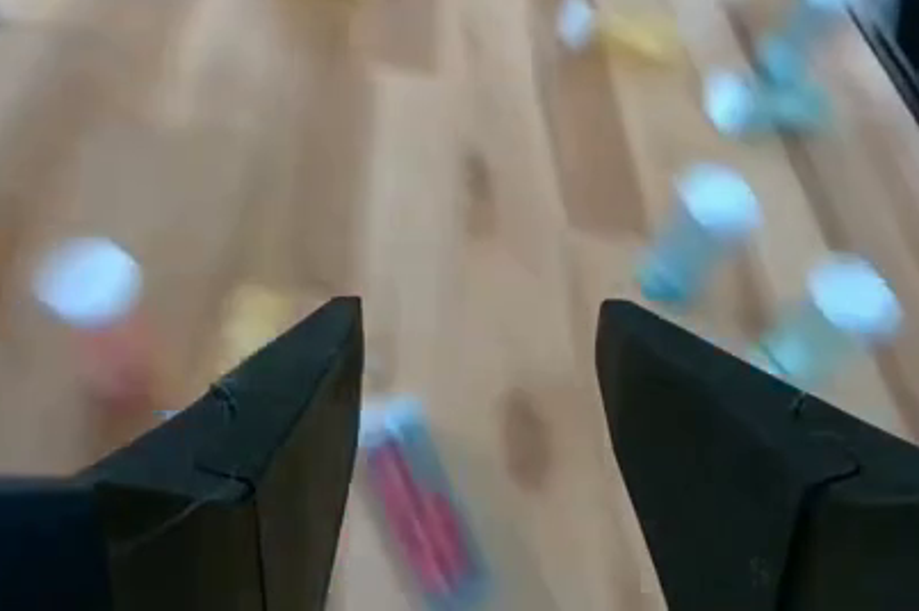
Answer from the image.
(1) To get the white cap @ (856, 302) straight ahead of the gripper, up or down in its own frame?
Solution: Down
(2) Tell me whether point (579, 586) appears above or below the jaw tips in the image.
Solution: Below
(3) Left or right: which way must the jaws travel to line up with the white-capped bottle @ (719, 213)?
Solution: Right
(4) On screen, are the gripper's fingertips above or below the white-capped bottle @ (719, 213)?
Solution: Below
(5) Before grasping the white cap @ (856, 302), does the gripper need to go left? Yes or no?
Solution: No
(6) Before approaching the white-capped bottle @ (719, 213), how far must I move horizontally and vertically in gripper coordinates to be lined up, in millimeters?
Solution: 96 mm to the right, 39 mm down
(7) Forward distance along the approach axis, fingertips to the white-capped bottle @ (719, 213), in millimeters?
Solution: 156 mm
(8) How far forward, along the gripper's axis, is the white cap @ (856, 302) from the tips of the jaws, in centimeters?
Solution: 12.7 cm
